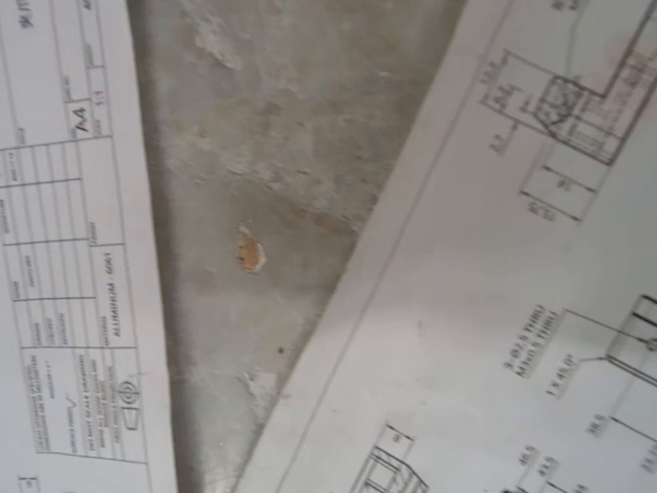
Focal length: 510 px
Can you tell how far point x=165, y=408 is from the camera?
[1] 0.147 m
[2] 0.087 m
1
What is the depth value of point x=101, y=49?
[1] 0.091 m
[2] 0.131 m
2
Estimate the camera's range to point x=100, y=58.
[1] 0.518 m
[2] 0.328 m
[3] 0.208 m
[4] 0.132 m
4
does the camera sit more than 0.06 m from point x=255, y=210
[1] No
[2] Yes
2
